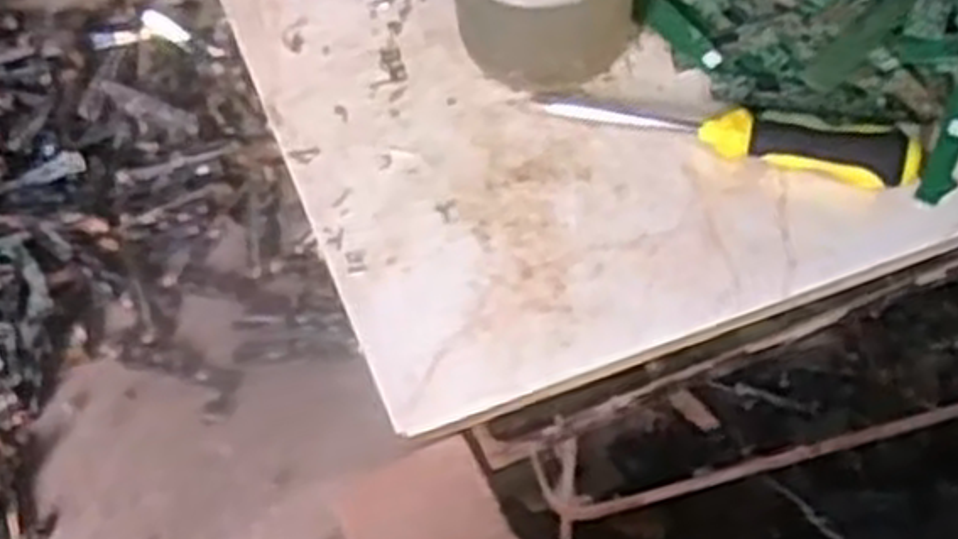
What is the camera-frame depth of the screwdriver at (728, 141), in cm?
51.6
